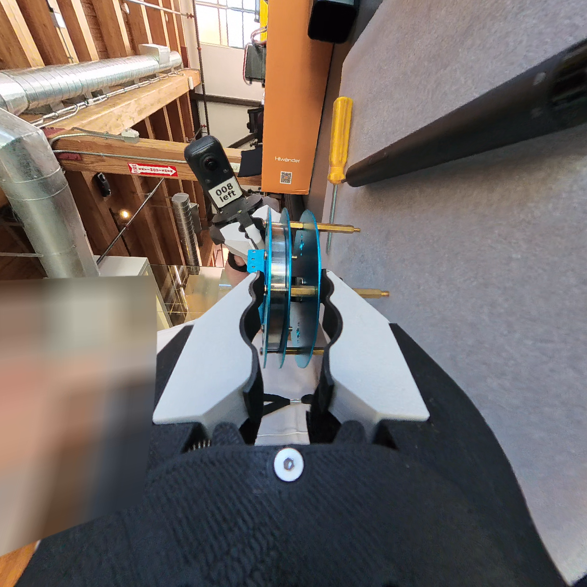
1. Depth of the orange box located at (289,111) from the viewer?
roughly 35.8cm
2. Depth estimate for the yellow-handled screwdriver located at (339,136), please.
roughly 22.7cm
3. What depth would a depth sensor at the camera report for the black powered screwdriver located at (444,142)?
roughly 8.8cm
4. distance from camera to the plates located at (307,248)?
roughly 15.1cm
